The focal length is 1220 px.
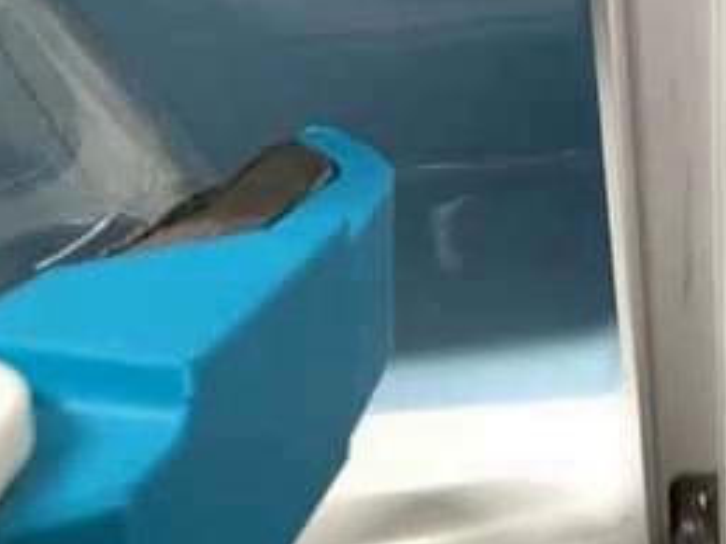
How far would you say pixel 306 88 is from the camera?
1.410ft

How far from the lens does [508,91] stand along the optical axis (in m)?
0.418

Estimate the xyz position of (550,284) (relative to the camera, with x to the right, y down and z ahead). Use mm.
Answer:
(56, 4, 363)

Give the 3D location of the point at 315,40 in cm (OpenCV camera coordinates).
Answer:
(-1.5, -7.6, 41.9)

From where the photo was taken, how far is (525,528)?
288 millimetres

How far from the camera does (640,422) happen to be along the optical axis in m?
0.217

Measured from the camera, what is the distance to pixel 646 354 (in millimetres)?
210

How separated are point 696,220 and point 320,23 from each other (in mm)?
246

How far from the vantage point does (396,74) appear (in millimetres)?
422

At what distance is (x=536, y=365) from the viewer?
33.5 cm

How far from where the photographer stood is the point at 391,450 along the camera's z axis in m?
0.321

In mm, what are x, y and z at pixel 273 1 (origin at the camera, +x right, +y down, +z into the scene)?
(-28, -87, 412)

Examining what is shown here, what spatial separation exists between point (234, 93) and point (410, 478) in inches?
6.91

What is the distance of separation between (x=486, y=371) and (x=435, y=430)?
26 millimetres

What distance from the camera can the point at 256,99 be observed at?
0.433 metres
